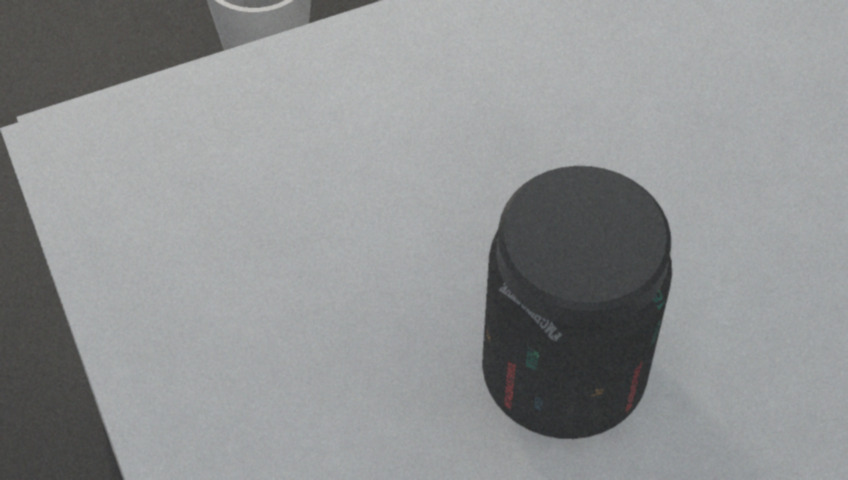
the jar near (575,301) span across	62mm
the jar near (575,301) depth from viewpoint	549mm
